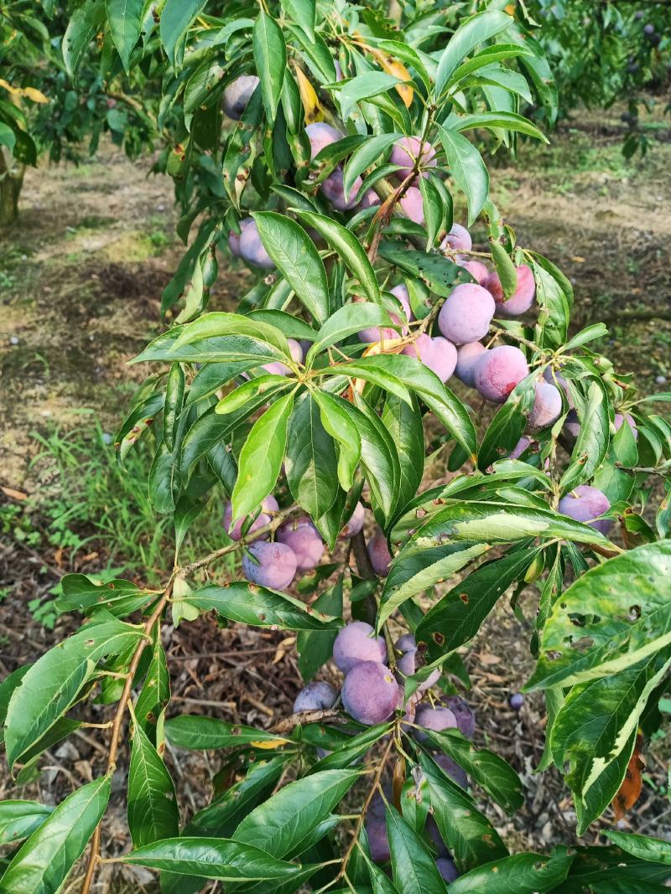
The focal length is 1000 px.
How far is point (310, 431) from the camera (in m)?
0.57
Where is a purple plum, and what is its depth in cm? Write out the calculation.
Location: (371, 693)
Endpoints: (367, 662), (372, 725)
Apparent size = sqrt((372 - 367)^2 + (725 - 662)^2) = 63 px
Actual size: about 4.4 cm
Distance = focal length * actual size / apparent size = 1000 * 4.4 / 63 = 69.8 cm
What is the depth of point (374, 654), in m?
0.72
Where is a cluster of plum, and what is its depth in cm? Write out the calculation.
Location: (381, 704)
Endpoints: (354, 622), (453, 879)
Apparent size = sqrt((453 - 354)^2 + (879 - 622)^2) = 275 px
Actual size: about 20.0 cm
Distance = focal length * actual size / apparent size = 1000 * 20.0 / 275 = 72.7 cm
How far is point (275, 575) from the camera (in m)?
0.71
